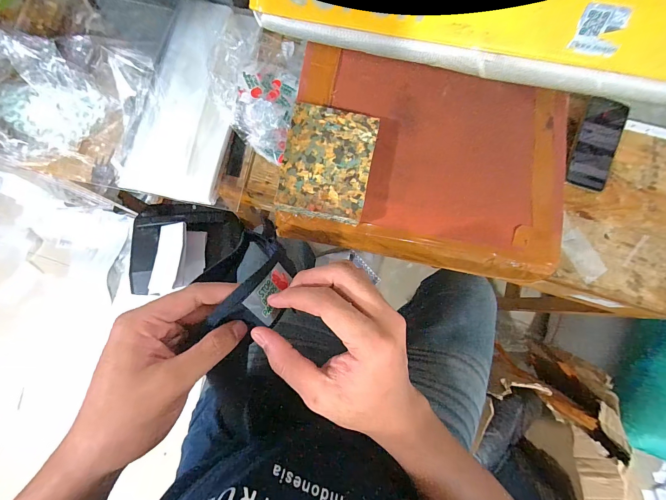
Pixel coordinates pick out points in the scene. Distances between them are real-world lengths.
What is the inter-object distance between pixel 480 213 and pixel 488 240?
38mm

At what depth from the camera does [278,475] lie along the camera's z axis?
26.8 centimetres

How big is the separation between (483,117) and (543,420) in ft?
3.250

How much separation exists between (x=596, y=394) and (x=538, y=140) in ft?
2.436

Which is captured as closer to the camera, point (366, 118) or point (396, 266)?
point (366, 118)

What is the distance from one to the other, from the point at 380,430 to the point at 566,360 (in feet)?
2.940

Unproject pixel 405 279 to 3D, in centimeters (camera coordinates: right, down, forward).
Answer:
(29.6, 12.3, 130.4)

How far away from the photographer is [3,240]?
1199mm

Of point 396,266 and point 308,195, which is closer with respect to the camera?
point 308,195

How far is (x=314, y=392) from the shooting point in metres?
0.227

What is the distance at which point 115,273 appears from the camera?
3.891 ft

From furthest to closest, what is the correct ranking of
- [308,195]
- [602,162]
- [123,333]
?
1. [602,162]
2. [308,195]
3. [123,333]

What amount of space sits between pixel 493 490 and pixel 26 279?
5.238 ft

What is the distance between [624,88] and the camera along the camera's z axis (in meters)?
0.172

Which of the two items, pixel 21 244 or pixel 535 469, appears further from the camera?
pixel 21 244

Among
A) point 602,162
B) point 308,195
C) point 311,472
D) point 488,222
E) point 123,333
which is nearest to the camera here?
point 123,333

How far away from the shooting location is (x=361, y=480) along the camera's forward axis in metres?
0.288

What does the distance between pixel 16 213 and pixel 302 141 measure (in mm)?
1413

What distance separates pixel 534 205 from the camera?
1.414 feet

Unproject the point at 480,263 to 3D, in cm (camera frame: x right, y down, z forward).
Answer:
(19.9, 1.8, 42.7)

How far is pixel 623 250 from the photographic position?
1.876 feet

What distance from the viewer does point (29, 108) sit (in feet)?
1.692

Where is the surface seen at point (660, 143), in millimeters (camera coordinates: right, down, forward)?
(646, -210, 626)
